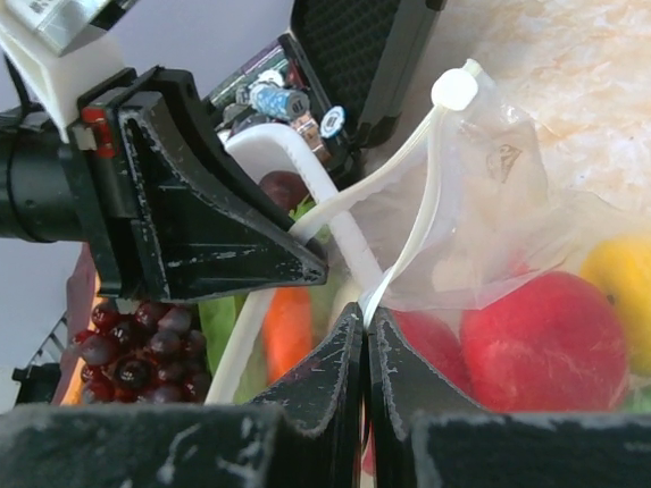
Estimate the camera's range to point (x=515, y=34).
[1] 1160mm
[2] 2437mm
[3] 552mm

3

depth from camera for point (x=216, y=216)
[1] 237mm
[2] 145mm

1

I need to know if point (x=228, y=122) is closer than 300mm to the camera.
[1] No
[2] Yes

1

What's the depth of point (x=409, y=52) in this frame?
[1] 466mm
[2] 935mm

1

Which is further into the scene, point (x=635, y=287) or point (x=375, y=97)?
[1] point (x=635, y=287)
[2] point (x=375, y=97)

2

